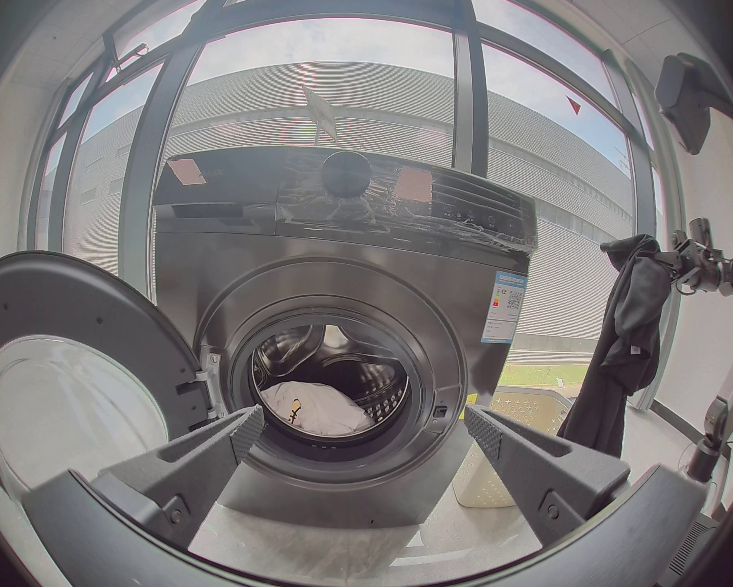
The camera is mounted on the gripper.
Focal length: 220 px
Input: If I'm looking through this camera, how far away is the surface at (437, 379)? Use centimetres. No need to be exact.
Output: I'd say 31cm.
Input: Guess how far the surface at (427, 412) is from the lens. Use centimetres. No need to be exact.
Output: Maybe 32cm.
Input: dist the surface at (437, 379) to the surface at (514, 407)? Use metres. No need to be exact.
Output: It's about 0.53m.
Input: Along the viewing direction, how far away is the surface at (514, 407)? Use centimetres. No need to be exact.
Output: The depth is 58cm.
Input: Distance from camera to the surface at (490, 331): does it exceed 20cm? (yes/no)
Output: Yes
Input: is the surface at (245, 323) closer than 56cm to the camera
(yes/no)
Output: Yes
